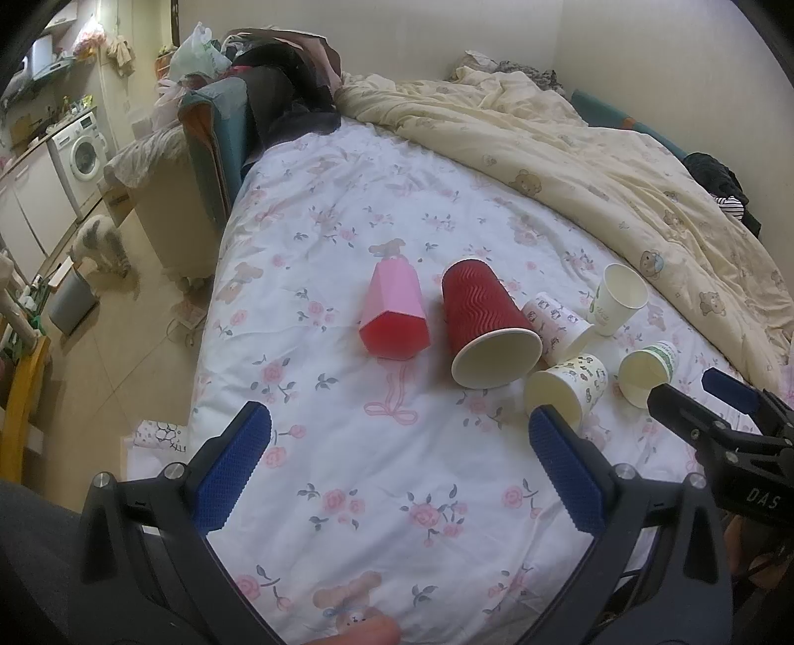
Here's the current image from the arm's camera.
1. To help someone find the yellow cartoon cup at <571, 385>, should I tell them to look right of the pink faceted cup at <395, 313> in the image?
yes
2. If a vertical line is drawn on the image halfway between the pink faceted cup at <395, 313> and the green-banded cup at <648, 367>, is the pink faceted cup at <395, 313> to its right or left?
left
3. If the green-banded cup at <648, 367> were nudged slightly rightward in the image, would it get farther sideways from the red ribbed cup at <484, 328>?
yes
